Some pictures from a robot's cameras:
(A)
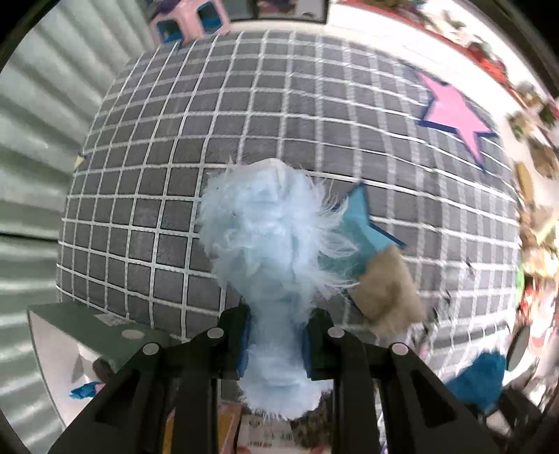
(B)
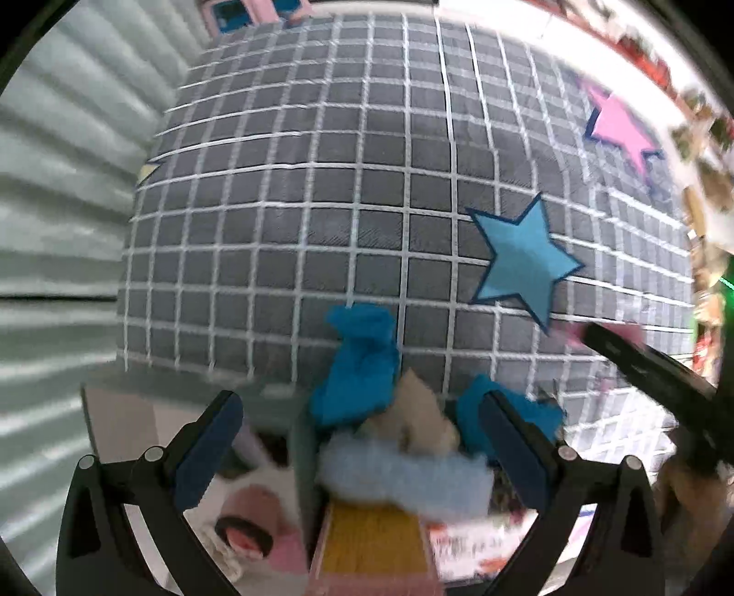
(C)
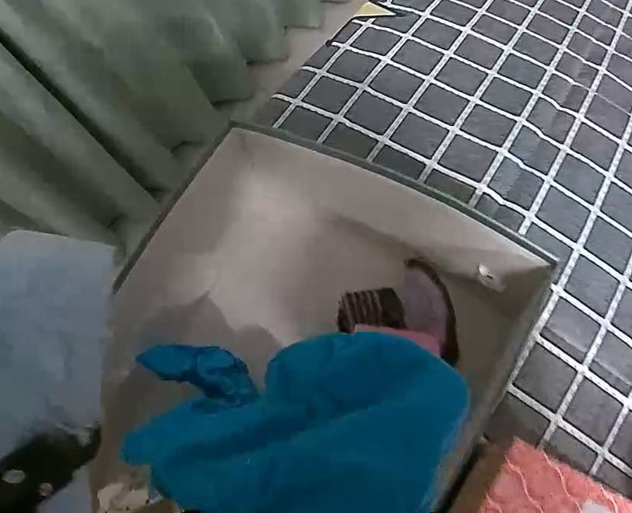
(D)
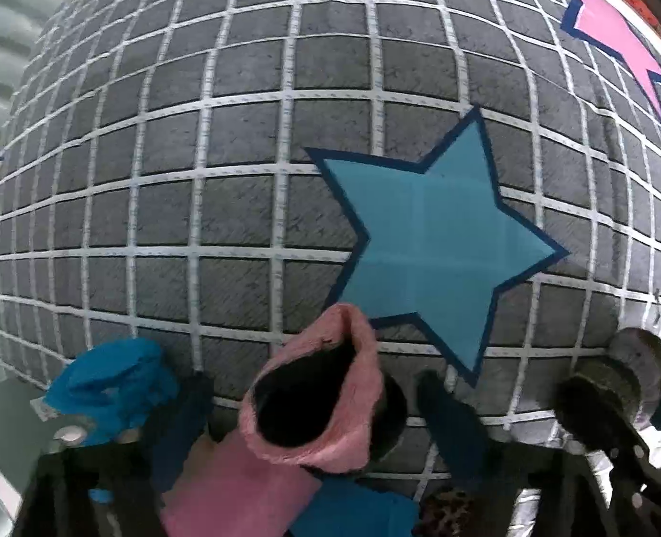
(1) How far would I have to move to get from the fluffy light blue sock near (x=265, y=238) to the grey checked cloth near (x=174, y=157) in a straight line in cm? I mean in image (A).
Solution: around 20.7 centimetres
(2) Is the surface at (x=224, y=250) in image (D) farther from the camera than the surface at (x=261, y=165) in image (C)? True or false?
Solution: false
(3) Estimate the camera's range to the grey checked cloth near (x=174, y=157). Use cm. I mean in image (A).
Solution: around 23.1 centimetres
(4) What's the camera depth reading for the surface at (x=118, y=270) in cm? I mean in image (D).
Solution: around 23.5 centimetres
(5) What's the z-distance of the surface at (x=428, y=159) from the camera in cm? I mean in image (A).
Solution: around 21.8 centimetres
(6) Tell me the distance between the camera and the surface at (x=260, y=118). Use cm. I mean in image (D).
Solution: around 21.3 centimetres
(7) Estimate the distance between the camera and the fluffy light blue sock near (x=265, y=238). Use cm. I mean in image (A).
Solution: around 9.4 centimetres
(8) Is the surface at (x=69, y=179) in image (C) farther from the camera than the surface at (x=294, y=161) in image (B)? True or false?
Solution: true
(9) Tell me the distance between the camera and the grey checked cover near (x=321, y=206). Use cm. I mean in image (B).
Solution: around 23.0 centimetres
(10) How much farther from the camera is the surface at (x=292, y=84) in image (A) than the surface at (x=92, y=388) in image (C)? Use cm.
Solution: 9.2 centimetres
